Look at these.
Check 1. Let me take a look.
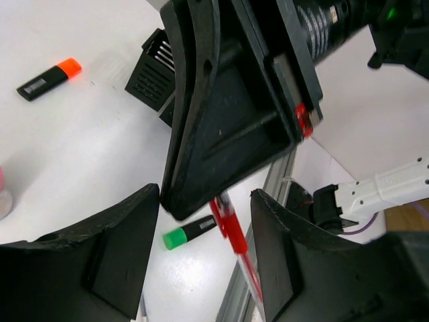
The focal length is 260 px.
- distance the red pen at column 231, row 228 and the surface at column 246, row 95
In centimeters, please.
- 8.0 centimeters.
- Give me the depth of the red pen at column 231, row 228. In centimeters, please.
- 16.3 centimeters.
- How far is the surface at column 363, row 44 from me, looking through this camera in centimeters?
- 55.8 centimeters.
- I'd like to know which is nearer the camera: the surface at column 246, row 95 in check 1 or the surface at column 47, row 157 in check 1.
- The surface at column 246, row 95 in check 1.
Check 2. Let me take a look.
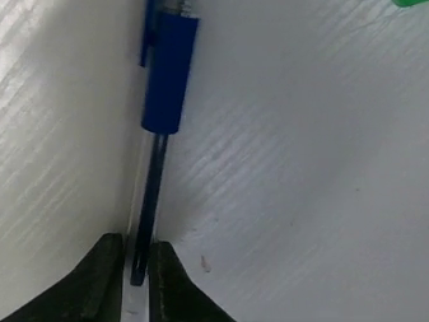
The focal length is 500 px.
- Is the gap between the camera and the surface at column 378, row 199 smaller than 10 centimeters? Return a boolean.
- False
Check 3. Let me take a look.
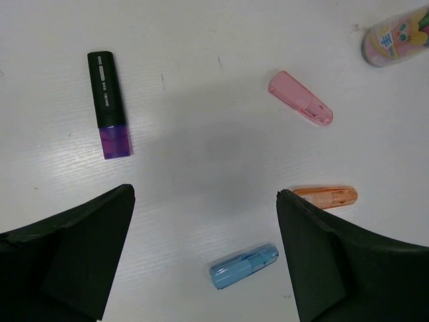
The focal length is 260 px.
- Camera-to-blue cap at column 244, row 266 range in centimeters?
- 30.5 centimeters.
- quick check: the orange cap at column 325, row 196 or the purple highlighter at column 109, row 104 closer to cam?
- The purple highlighter.
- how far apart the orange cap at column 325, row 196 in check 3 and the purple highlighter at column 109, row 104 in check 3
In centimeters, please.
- 26.0 centimeters.
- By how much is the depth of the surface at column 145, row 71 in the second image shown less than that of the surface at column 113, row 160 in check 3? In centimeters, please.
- 14.8 centimeters.
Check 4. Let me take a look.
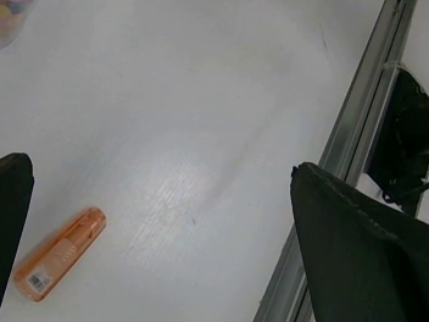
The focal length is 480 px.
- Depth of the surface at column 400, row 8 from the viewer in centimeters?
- 79.2 centimeters.
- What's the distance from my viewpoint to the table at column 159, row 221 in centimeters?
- 43.5 centimeters.
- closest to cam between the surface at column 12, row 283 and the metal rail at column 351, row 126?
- The surface at column 12, row 283.
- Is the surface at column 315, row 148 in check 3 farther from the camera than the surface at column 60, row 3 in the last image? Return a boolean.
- False
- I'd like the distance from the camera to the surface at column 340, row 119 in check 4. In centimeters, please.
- 62.2 centimeters.
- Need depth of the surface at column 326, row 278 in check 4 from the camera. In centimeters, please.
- 11.9 centimeters.
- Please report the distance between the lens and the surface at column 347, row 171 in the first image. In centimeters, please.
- 82.7 centimeters.
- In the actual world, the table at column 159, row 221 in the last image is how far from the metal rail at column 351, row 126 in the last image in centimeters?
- 31.8 centimeters.
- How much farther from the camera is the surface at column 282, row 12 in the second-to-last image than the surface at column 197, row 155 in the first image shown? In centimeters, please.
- 14.7 centimeters.
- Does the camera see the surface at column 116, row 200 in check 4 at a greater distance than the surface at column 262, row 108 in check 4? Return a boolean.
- False
